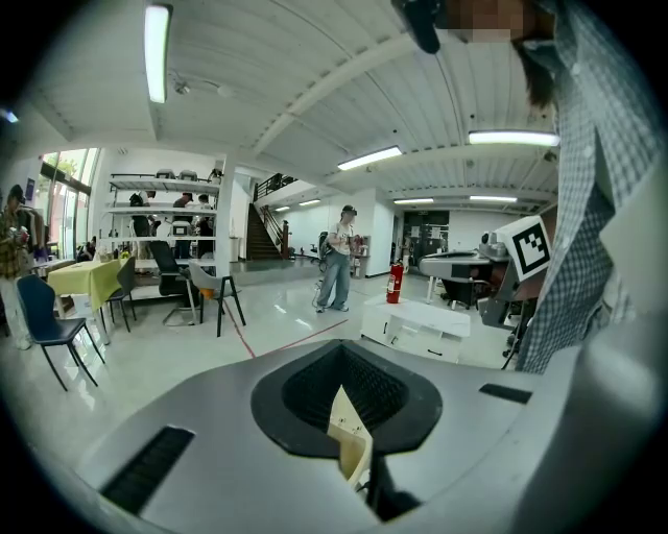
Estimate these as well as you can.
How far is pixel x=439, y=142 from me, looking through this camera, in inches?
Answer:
78.0in
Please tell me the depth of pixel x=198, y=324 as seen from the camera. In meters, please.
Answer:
1.473m
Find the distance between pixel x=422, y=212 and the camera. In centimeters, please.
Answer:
551.2cm
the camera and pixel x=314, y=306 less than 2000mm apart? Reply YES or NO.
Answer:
NO
